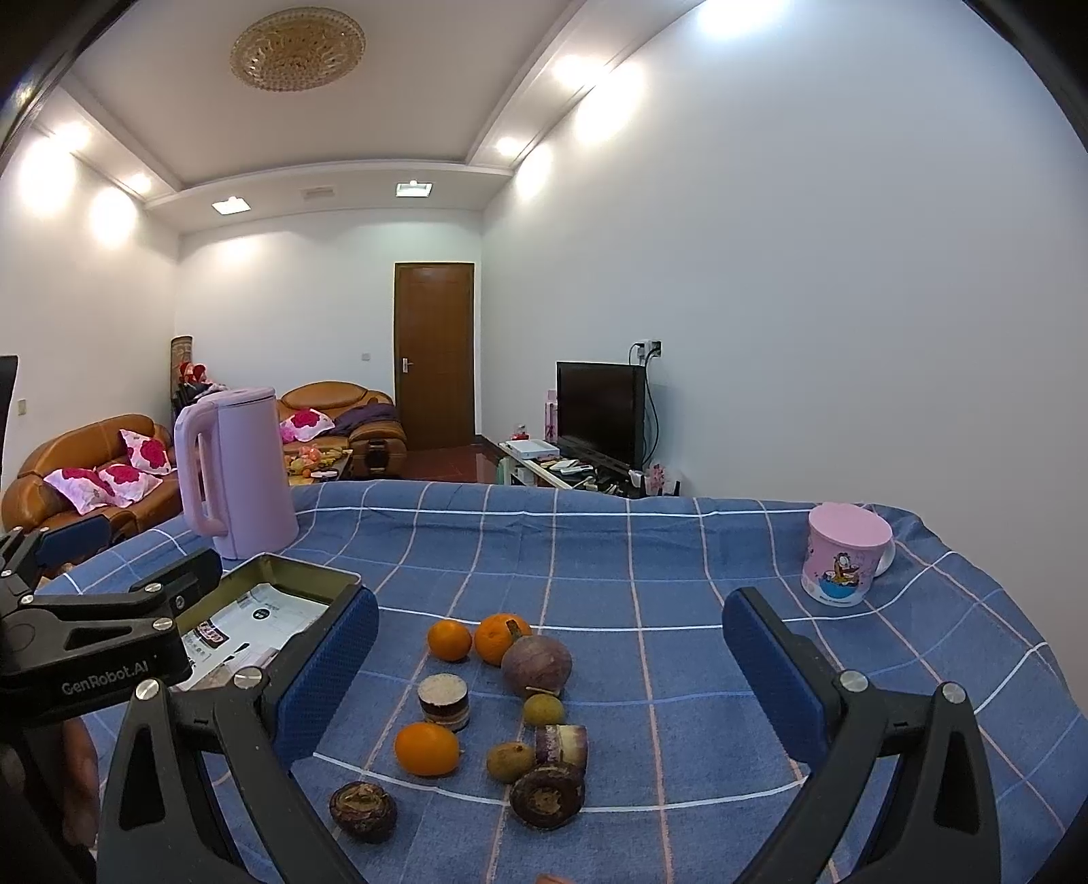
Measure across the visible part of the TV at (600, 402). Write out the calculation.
Real size: about 47.2 cm
Edge pixels: (599, 462), (601, 363)
Size in pixels = sqrt((601 - 599)^2 + (462 - 363)^2) = 99 px
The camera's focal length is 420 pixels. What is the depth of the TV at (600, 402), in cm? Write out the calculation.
Distance from the camera = focal length * real size / size in pixels = 420 * 47.2 / 99 = 200.2 cm
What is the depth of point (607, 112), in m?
1.716
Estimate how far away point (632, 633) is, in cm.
34.7
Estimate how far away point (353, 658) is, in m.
0.089
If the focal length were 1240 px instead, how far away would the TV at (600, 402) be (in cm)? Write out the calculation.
Distance from the camera = focal length * real size / size in pixels = 1240 * 47.2 / 99 = 591.2 cm
